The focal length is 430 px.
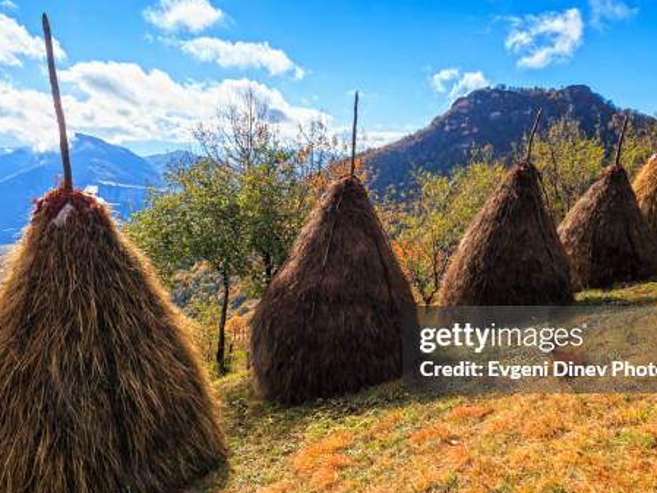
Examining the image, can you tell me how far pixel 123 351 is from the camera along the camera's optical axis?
6.25m

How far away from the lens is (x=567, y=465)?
15.3 feet

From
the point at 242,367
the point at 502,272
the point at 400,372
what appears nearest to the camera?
the point at 400,372

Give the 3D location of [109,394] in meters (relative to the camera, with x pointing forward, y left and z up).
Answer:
(6.00, 3.08, -2.07)

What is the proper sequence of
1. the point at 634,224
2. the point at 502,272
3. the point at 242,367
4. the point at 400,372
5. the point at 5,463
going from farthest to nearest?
the point at 242,367
the point at 634,224
the point at 502,272
the point at 400,372
the point at 5,463

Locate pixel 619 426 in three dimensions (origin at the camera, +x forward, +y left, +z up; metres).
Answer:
(5.28, -3.52, -2.18)

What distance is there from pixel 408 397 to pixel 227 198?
36.3ft

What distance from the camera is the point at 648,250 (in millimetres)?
15147

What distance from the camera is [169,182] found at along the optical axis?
753 inches

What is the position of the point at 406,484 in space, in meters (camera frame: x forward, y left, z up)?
(5.20, -0.93, -2.87)

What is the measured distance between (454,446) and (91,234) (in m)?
6.09

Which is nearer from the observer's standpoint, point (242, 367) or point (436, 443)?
point (436, 443)

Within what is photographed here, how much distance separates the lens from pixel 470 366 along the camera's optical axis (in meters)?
9.35

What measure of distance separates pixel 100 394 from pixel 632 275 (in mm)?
16171

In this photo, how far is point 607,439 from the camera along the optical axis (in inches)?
198

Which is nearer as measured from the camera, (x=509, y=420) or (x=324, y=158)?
(x=509, y=420)

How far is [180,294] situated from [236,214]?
5.33 meters

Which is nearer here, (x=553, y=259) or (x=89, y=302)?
(x=89, y=302)

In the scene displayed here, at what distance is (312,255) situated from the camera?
34.2 ft

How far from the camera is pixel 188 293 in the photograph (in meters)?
19.1

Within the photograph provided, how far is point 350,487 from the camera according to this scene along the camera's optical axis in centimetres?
563

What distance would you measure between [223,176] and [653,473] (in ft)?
54.6

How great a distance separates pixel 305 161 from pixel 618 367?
18.5 m
